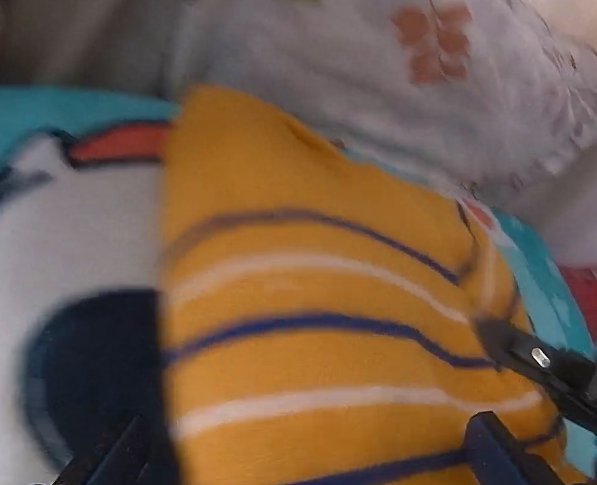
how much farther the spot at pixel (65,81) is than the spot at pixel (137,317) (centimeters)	9
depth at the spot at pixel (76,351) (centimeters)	11
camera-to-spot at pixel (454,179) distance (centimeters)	39
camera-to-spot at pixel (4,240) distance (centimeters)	12
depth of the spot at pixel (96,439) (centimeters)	10
